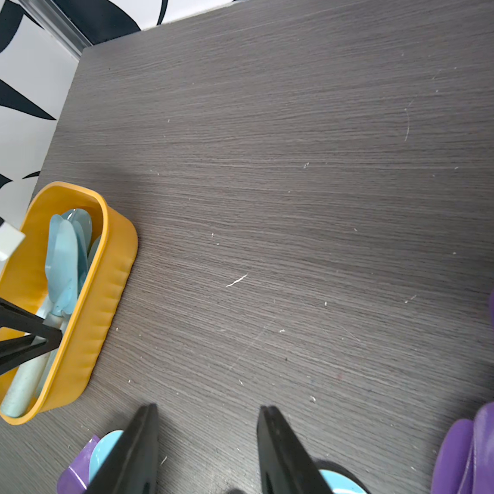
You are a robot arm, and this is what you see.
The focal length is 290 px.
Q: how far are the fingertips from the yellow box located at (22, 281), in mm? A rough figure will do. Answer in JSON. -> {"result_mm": 383}
